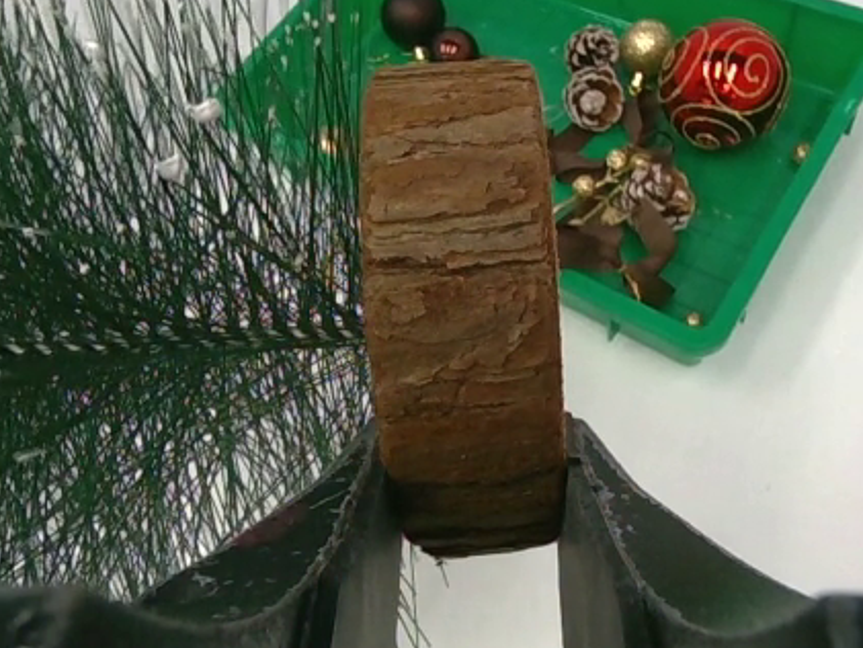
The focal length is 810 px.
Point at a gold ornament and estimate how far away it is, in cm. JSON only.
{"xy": [644, 42], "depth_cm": 53.0}
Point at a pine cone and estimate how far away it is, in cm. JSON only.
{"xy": [595, 46], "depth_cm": 53.3}
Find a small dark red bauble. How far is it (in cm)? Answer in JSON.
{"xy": [722, 97], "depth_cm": 46.5}
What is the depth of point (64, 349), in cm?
15.1
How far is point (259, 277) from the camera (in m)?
0.149
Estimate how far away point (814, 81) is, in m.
0.518
